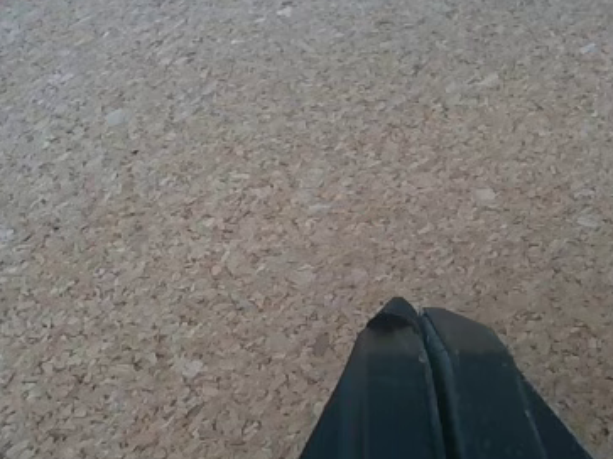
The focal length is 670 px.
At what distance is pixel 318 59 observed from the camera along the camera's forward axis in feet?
0.537

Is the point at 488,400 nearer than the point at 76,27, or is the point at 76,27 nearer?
the point at 488,400

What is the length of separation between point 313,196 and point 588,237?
52mm

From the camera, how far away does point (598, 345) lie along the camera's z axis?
0.330 feet

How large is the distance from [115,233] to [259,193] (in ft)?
0.095

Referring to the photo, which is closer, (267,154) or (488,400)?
(488,400)

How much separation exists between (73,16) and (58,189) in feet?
0.241

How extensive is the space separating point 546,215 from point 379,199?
32mm

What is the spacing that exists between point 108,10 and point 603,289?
0.155 metres

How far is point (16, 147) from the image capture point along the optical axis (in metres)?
0.158

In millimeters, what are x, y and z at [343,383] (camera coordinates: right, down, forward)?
(5, 19, 81)

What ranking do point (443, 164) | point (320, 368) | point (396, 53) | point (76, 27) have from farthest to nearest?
point (76, 27) → point (396, 53) → point (443, 164) → point (320, 368)

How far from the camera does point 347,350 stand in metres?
0.108

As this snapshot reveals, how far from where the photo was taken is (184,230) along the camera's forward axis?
132mm

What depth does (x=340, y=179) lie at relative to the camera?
0.442 feet

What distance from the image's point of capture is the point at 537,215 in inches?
4.74

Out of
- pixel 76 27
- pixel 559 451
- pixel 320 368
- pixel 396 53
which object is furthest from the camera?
pixel 76 27

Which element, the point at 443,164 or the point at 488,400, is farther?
the point at 443,164

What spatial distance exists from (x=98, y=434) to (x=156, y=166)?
2.42 inches

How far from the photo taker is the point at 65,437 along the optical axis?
0.346ft

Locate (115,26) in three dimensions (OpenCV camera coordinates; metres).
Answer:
(-0.051, -0.055, 0.189)

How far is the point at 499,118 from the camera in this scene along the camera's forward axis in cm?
13.9

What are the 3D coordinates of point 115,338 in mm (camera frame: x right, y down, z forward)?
(-33, 19, 117)
